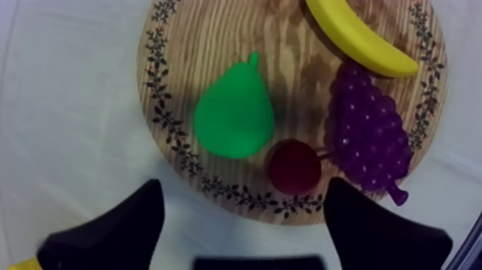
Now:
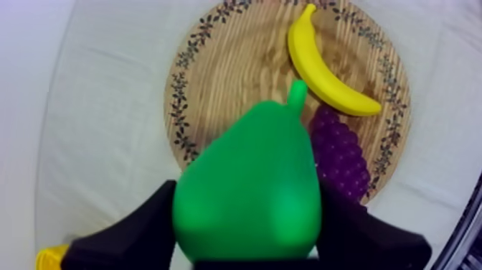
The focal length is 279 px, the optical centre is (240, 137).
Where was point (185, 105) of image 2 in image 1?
[165, 71]
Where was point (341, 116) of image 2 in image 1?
[371, 77]
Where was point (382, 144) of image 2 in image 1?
[417, 112]
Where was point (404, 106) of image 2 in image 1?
[441, 66]
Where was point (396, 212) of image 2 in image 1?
[429, 192]
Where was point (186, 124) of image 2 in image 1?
[168, 95]
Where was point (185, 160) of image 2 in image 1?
[168, 143]
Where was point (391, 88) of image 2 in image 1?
[425, 44]
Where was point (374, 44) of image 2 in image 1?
out of view
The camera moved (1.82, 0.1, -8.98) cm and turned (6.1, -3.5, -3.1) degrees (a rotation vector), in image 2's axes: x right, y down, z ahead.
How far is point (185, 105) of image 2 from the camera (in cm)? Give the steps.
Same point in image 1: (165, 71)
Lens distortion: small
With the camera's turn undone = (165, 71) rotated by (-6.1, 3.5, 3.1) degrees = (187, 99)
Disparity in y = 99 - 105 = -6 px, too small to triangulate
Depth: about 36.5 cm
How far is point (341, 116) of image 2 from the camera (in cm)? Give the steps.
Same point in image 1: (371, 77)
Lens distortion: too large to triangulate
Depth: about 34.2 cm
